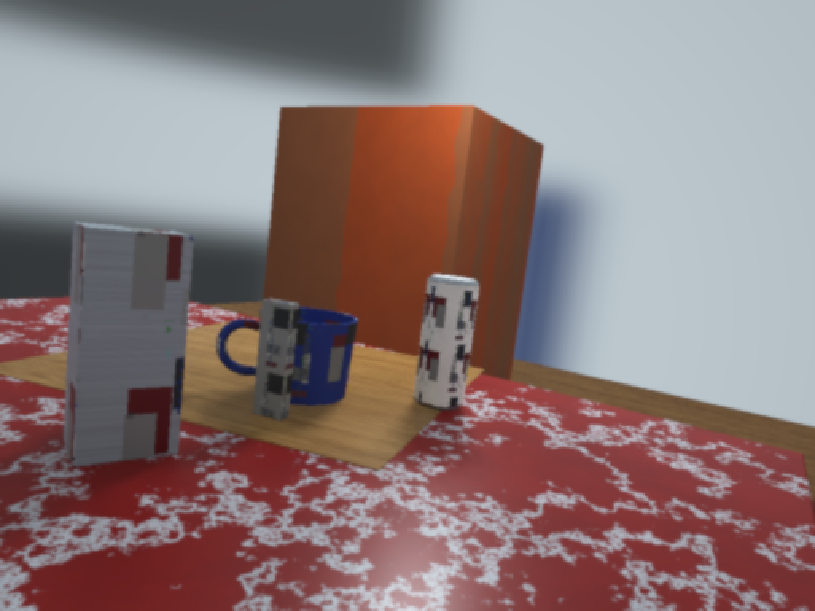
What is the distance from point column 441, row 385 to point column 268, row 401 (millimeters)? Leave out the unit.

174

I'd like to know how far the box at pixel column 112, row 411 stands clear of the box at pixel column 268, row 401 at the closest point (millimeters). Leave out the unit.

82

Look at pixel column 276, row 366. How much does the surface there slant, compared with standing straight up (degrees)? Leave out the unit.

1

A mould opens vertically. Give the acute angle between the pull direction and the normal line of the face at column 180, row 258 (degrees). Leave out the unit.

90

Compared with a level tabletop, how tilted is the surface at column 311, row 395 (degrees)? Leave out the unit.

86

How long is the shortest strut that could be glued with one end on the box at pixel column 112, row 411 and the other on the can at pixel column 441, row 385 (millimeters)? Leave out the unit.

249

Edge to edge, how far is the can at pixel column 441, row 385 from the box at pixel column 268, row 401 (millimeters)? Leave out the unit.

143

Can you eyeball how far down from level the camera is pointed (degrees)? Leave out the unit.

7

